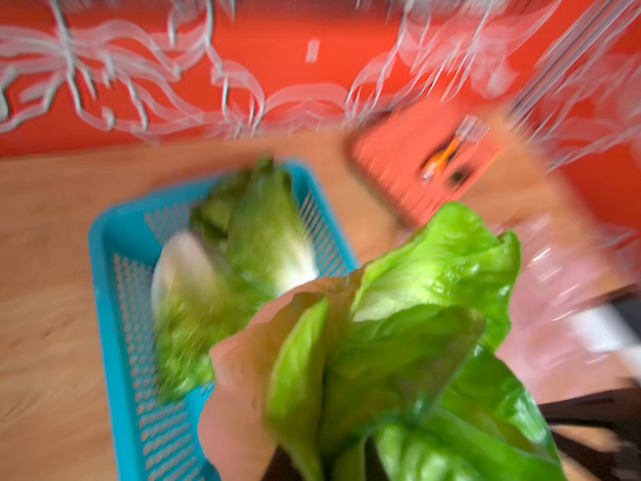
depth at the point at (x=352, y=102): 53 cm
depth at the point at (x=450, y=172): 48 cm
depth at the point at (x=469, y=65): 54 cm
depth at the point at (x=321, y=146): 53 cm
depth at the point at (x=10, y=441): 30 cm
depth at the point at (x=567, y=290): 49 cm
